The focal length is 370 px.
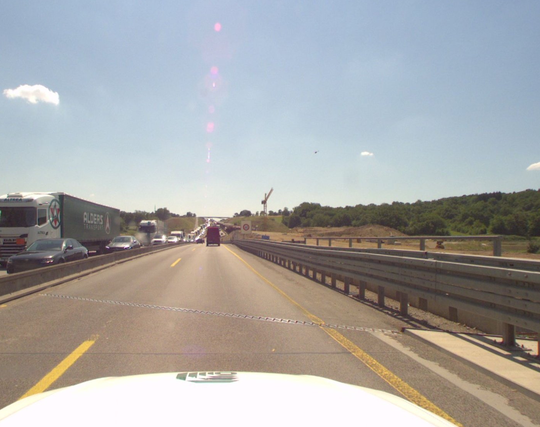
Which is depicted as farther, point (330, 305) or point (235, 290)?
point (235, 290)

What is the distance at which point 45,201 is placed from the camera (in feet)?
57.4

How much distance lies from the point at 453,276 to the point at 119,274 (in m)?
11.5

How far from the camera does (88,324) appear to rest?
587cm

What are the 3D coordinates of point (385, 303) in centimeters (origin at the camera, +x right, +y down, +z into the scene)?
(244, 197, 870)

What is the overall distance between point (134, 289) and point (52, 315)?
3.48 meters

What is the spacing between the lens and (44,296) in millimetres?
8164

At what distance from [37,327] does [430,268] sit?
6.46 metres

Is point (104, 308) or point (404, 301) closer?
point (104, 308)

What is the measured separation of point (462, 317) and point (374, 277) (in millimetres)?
1845

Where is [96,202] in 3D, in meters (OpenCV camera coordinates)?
(-12.74, -0.80, 25.53)

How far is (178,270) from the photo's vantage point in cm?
1522

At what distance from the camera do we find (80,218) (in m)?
22.1

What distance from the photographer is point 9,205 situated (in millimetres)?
16396

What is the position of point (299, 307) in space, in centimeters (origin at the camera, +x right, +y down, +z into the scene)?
(56, 192, 787)

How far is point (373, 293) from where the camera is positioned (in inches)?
350

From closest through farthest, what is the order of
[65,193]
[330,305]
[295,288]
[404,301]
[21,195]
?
[404,301] < [330,305] < [295,288] < [21,195] < [65,193]

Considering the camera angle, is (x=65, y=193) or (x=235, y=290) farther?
(x=65, y=193)

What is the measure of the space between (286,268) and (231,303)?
906 cm

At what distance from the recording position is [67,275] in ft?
36.7

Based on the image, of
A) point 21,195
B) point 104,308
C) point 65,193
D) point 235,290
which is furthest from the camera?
point 65,193

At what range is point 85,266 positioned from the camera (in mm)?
12981

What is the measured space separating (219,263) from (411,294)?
13.1 m
